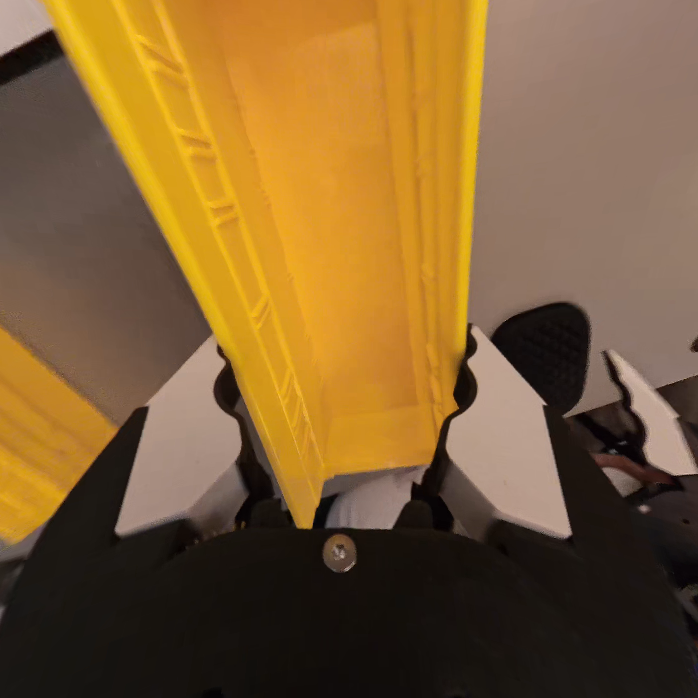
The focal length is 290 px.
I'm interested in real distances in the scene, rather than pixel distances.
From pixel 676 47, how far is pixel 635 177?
0.327ft

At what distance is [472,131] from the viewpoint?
0.088 meters

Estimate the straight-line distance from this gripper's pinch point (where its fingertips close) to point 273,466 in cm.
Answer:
8.7

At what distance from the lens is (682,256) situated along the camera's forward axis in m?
0.352

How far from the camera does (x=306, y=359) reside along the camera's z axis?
0.217 metres

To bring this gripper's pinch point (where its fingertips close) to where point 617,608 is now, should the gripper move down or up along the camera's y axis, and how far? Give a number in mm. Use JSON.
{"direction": "down", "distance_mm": 56}

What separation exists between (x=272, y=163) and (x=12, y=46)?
24.5 cm

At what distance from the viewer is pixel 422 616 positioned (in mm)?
43

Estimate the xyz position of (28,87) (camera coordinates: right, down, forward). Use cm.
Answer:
(-25.6, -20.9, 23.4)

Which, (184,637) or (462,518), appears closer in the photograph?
(184,637)

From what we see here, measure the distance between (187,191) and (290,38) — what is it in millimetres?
102

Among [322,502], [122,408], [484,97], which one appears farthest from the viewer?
[322,502]

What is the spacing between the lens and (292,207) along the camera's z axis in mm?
184

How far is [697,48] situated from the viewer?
0.261m

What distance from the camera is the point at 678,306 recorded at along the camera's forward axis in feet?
1.264

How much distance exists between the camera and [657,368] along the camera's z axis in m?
0.430

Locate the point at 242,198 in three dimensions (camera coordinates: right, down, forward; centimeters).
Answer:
(-5.3, -7.5, 14.6)

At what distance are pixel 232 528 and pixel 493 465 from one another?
0.213ft

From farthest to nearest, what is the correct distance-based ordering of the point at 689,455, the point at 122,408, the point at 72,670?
the point at 122,408, the point at 689,455, the point at 72,670

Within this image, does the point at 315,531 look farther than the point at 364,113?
No

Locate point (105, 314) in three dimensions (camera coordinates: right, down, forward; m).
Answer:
(-0.266, -0.038, 0.321)

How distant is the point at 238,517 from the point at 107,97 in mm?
125

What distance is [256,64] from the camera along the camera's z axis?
0.146m

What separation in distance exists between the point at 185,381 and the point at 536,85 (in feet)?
1.219

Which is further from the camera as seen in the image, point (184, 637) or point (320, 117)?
point (320, 117)

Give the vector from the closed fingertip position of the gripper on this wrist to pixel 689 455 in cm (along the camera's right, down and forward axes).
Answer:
(25.3, 9.3, 6.4)

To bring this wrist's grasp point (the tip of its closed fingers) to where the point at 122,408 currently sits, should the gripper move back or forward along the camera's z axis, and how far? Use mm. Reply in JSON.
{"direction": "forward", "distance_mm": 224}
